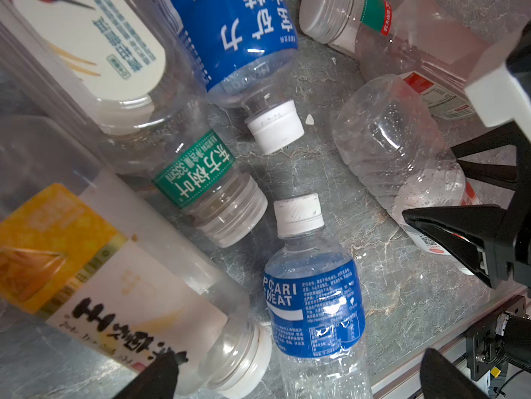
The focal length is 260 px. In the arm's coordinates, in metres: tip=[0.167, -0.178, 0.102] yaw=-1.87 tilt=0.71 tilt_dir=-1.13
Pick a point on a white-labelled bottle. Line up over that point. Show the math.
White-labelled bottle: pixel (54, 236)
Going straight down, the gripper lands at: (248, 324)
Gap right in the image ≈ -0.073 m
Gap up in the image ≈ 0.047 m
Image right, in the arm's axes = (cos(yaw), sin(yaw)) = (cos(-1.87), sin(-1.87)) = (-0.295, -0.956)
Image up, in the arm's axes = (-sin(yaw), cos(yaw)) = (0.956, -0.295)
Move = gap right × image right + gap up × image up = -0.073 × (-0.295, -0.956) + 0.047 × (0.956, -0.295) = (0.066, 0.056) m
New position = tip + move = (0.167, -0.178) + (0.066, 0.056) = (0.233, -0.122) m
Length of the move = √(0.066² + 0.056²) = 0.087 m
Already lined up (within 0.02 m)? 0.087 ≥ 0.02, so no
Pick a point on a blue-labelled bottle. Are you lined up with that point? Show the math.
Blue-labelled bottle: pixel (312, 291)
Going straight down, the gripper lands at: (248, 324)
Gap right in the image ≈ 0.036 m
Gap up in the image ≈ 0.012 m
Image right, in the arm's axes = (cos(yaw), sin(yaw)) = (cos(-1.87), sin(-1.87)) = (-0.295, -0.956)
Image up, in the arm's axes = (-sin(yaw), cos(yaw)) = (0.956, -0.295)
Move = gap right × image right + gap up × image up = 0.036 × (-0.295, -0.956) + 0.012 × (0.956, -0.295) = (0.001, -0.038) m
New position = tip + move = (0.167, -0.178) + (0.001, -0.038) = (0.168, -0.216) m
Length of the move = √(0.001² + (-0.038)²) = 0.038 m
Lined up (within 0.02 m)? 0.038 ≥ 0.02, so no
